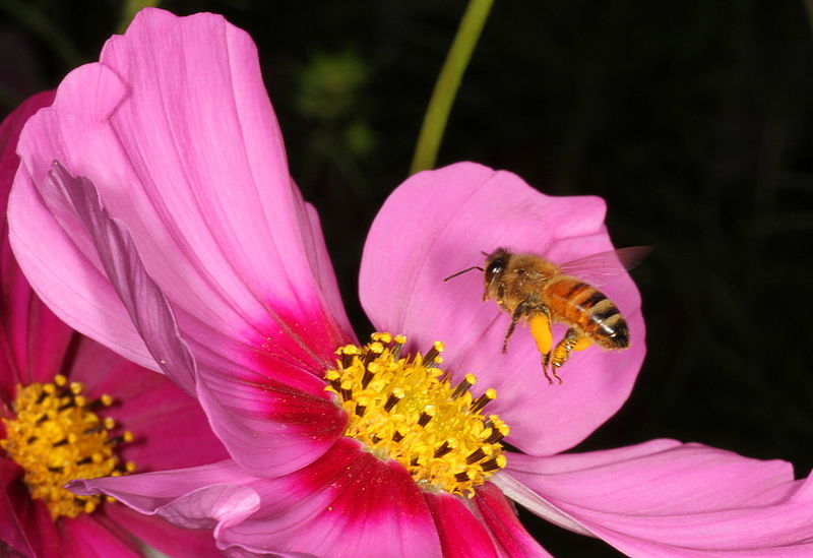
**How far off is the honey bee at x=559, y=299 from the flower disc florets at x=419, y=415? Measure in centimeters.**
1.5 cm

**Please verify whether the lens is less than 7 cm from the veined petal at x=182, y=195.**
No

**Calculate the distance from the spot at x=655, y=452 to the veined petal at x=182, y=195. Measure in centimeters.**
4.3 cm

